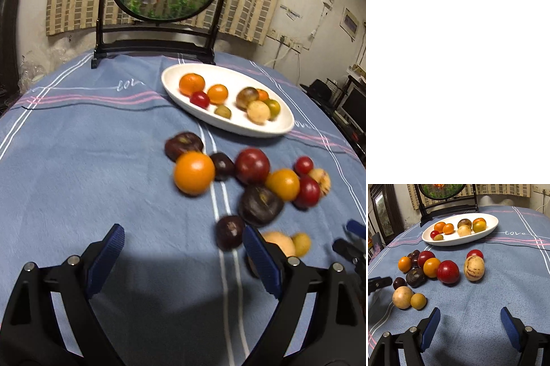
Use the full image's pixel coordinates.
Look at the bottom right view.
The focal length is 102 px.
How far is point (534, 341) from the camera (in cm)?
5.5
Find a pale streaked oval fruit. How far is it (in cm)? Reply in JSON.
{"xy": [474, 268], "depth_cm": 14.8}
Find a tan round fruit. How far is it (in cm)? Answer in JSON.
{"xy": [402, 297], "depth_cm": 13.9}
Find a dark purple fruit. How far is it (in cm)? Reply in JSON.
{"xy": [415, 277], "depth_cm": 17.1}
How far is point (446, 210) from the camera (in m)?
0.48
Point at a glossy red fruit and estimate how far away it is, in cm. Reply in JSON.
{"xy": [448, 272], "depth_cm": 15.0}
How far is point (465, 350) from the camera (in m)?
0.10
